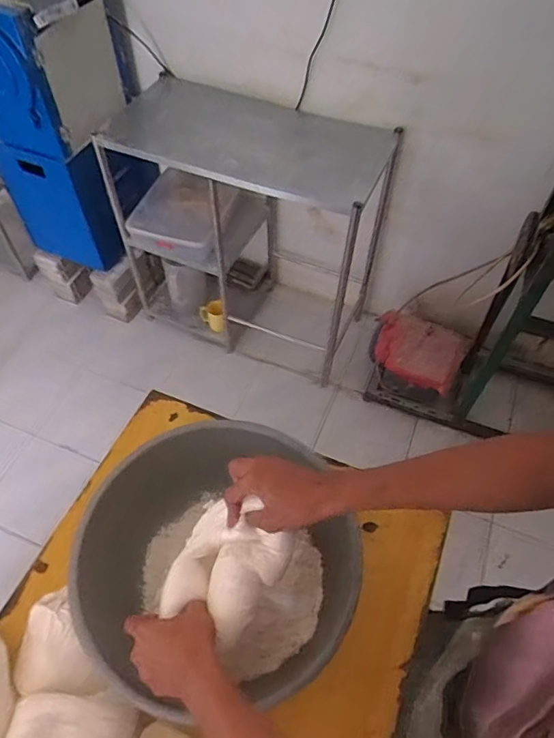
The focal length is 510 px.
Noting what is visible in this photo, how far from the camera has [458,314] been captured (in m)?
1.86

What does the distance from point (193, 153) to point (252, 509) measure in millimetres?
1052

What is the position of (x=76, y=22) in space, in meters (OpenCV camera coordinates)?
(-0.490, -0.847, 1.251)

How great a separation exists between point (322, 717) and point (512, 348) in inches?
58.45

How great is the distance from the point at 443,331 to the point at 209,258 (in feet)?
2.75

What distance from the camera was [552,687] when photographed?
31.7 centimetres

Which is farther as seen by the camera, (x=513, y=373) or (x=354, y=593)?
(x=513, y=373)

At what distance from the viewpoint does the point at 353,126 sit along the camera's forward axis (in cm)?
148.5

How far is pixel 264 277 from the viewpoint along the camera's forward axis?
2.09m

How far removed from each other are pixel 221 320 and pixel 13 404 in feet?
2.64

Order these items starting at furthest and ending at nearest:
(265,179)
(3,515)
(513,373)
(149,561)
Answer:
(513,373)
(3,515)
(265,179)
(149,561)

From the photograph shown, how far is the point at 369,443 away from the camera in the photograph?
210.1cm

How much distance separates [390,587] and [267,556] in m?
0.30

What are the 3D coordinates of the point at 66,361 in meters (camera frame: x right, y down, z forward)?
(-0.765, -0.026, 1.858)

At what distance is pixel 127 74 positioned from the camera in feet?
5.15

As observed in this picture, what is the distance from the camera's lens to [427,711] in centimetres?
53.6

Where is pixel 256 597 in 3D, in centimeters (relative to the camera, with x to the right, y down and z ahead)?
(-2.4, 26.3, 58.7)

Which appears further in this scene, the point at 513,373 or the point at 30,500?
the point at 513,373

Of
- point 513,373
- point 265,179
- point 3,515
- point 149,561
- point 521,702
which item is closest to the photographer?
point 521,702

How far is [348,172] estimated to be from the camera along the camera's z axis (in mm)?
1530

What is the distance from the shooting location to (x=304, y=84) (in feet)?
5.03

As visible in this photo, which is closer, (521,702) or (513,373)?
(521,702)

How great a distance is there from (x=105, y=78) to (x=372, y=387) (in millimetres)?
1278
